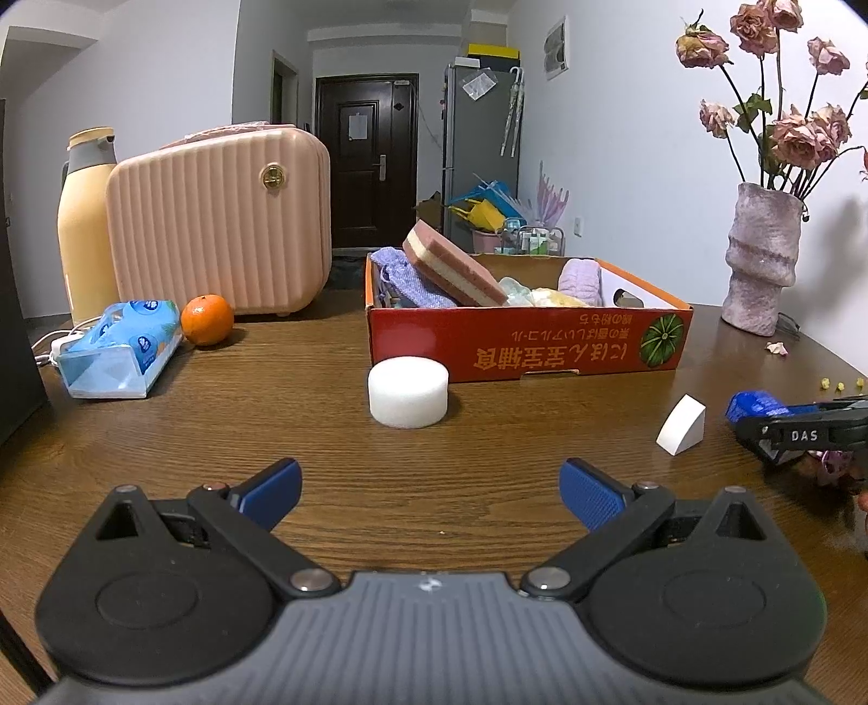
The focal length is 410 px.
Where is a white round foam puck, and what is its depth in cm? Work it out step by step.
Pixel: (408, 392)
Opposite edges: (369, 392), (447, 392)
Apparent size = 447 - 369 = 78 px
True size ~ 5.7 cm
Depth = focal length * true size / apparent size = 410 * 5.7 / 78 = 30.0 cm
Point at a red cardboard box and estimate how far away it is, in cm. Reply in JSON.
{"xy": [480, 344], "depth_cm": 34.1}
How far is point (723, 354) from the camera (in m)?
0.440
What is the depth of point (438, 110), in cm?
408.7
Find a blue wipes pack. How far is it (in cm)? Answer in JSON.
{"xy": [122, 356], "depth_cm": 29.0}
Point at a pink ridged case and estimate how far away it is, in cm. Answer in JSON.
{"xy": [203, 216], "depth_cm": 41.4}
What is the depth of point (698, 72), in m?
0.752
